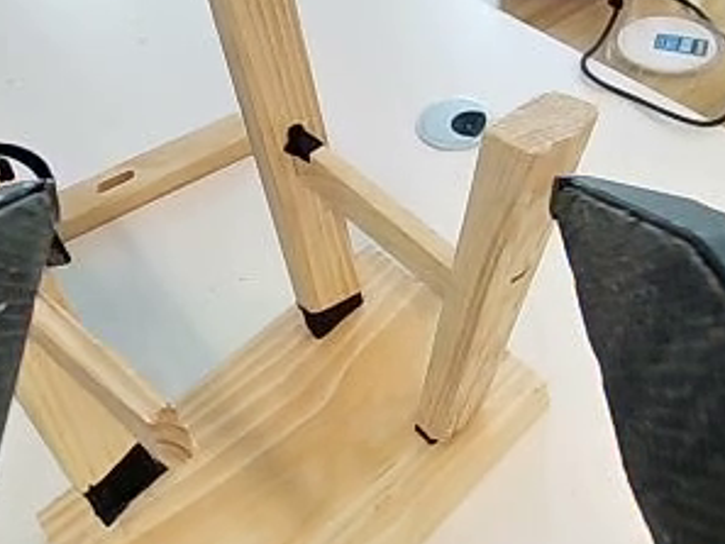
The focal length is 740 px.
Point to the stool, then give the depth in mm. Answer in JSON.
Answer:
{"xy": [303, 298], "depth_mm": 427}

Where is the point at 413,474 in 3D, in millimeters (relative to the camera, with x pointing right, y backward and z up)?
(25, -391, -99)

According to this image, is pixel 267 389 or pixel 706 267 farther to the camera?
pixel 267 389

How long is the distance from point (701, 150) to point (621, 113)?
62 millimetres

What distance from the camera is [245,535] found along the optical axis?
1.245ft

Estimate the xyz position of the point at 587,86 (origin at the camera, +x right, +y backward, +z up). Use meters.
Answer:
(0.176, -0.587, 0.147)

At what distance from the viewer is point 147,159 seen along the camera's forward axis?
573mm

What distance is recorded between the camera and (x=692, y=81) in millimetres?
588

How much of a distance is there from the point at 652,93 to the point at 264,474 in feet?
1.317

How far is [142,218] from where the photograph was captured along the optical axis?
0.558 metres

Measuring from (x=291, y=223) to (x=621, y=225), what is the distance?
0.308 m

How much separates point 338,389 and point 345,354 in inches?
0.86

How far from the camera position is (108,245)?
546 mm

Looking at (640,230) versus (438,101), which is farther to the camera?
(438,101)

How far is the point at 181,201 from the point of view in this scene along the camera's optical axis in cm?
56.5

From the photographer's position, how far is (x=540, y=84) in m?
0.596

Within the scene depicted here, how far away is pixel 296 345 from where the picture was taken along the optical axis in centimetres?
44.2
